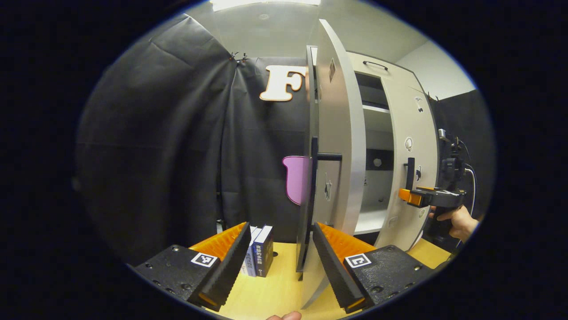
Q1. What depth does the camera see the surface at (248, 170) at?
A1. 67.8cm

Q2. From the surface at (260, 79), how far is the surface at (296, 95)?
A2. 24.1cm

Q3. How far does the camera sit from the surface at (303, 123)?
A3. 67.3cm

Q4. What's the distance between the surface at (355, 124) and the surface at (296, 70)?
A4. 78.8cm

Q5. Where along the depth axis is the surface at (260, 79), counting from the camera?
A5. 67.6cm

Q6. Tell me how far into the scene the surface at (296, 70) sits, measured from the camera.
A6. 66.4cm

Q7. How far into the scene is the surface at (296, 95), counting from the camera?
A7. 67.2cm

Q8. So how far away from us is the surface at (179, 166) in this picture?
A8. 40.7cm

